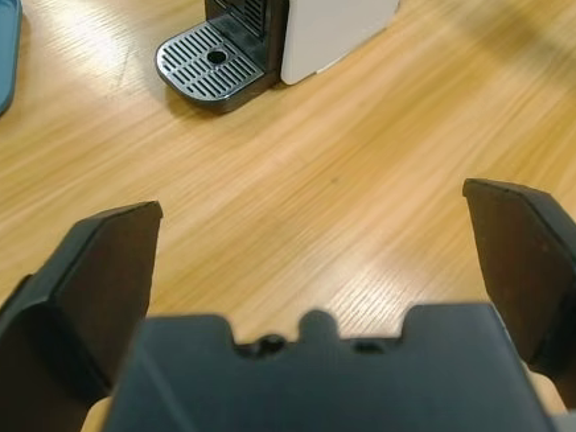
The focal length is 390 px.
<question>Tell which is farther away: pixel (486, 52) or pixel (548, 317). Return JSON.</question>
<answer>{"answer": "pixel (486, 52)"}</answer>
<question>Tell which is farther away: pixel (69, 357) or pixel (24, 237). Return JSON.</question>
<answer>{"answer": "pixel (24, 237)"}</answer>
<question>Tell which is farther away: pixel (514, 205) or pixel (208, 138). Return JSON.</question>
<answer>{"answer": "pixel (208, 138)"}</answer>
<question>Please report the distance between the lens and pixel (500, 116). Measure in m. Return JSON.</question>
<answer>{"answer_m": 0.432}</answer>
<question>distance from pixel (208, 138) to pixel (548, 317) in m? Return JSON.</question>
<answer>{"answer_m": 0.328}</answer>
<question>Please determine how far apart pixel (24, 237) and pixel (486, 52) are. Measure in m. Return JSON.</question>
<answer>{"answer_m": 0.522}</answer>
